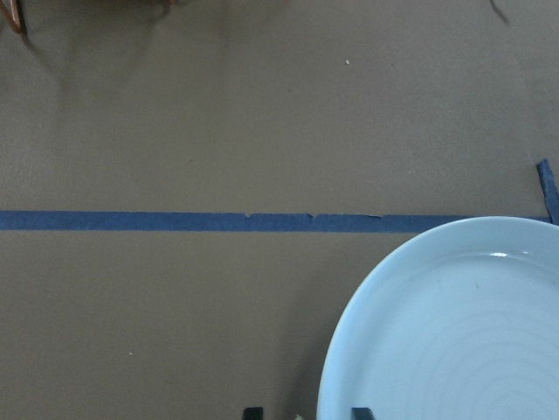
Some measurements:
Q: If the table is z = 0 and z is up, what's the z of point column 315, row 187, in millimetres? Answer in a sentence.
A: Measured up from the table, point column 315, row 187 is at 0 millimetres.
